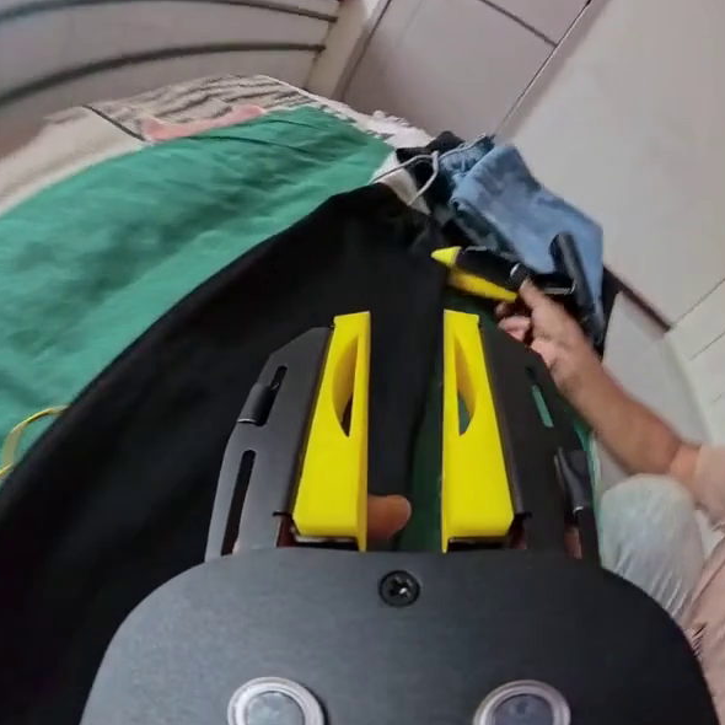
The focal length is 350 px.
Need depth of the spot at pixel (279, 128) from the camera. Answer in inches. 28.1 in
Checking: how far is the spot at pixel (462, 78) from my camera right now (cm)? 218.2 cm
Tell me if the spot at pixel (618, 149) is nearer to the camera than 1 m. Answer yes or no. no
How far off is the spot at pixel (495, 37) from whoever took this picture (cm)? 182.4 cm
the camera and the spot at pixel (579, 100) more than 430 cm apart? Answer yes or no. no
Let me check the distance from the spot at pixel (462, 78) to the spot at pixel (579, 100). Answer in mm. 1012 mm
